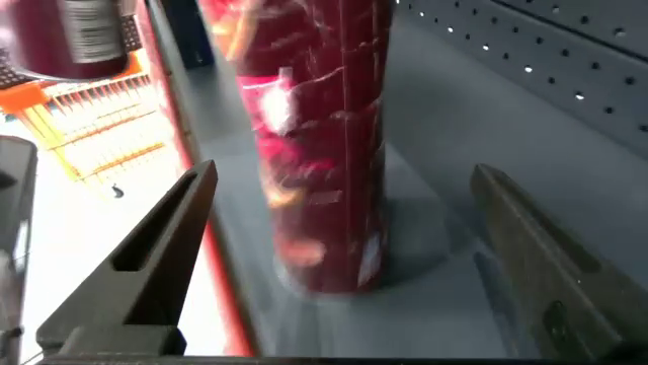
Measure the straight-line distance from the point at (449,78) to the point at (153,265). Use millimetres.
The distance is about 372 millimetres.
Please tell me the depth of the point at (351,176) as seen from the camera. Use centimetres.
Estimated at 13.0 centimetres.
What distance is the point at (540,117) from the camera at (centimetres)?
That's 29.9 centimetres.
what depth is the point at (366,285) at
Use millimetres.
187 millimetres, roughly.
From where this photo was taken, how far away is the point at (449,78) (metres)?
Maybe 0.372 metres.
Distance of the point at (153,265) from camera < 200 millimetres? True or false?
True
